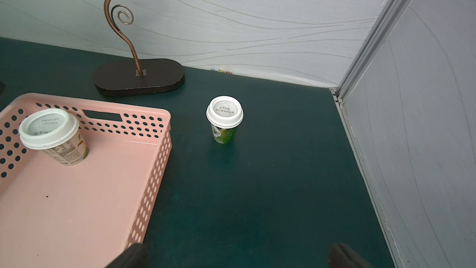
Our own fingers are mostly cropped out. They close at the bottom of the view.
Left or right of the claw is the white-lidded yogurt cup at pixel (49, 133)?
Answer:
left
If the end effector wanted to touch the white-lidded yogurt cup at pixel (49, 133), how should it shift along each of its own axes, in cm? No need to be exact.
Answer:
left by 28 / down by 2 / forward by 20
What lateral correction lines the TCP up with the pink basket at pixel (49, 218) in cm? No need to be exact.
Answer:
left by 29
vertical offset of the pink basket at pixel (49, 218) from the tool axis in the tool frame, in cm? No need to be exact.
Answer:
down by 14
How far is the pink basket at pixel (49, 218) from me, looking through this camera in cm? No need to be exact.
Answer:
29
